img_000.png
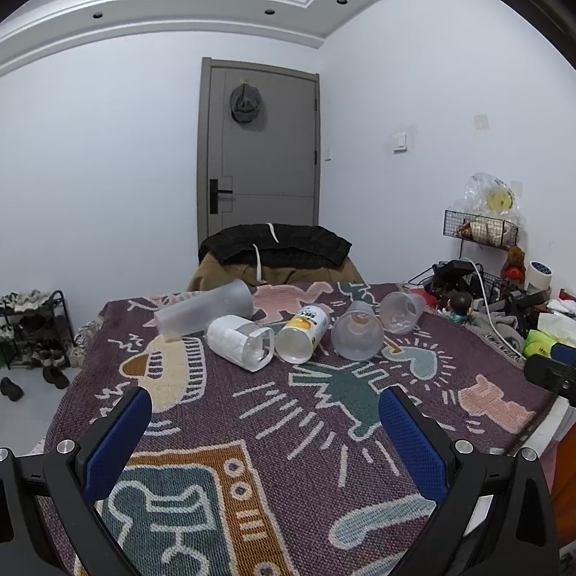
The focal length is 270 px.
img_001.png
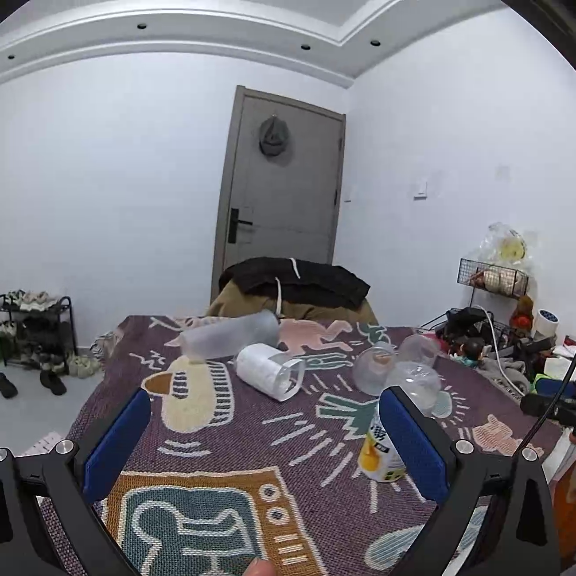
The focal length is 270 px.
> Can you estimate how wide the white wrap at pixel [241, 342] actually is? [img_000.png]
I'd estimate 6.9 cm.
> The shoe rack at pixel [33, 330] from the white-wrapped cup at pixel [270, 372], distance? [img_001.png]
Roughly 182.3 cm.
